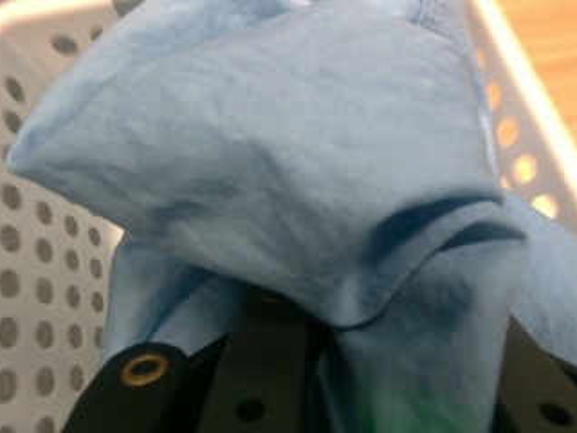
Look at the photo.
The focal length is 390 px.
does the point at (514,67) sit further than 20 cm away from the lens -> no
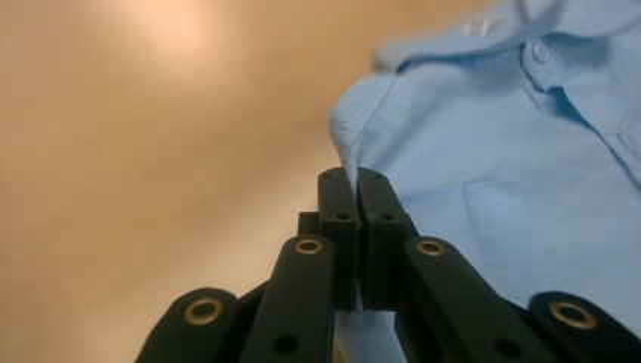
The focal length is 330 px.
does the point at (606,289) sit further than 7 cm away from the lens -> yes
